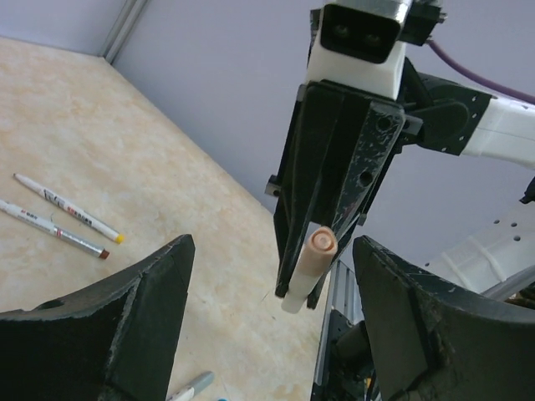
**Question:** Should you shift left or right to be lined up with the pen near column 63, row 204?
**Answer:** left

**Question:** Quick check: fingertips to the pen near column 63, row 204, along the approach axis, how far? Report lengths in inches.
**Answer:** ~5.6 inches

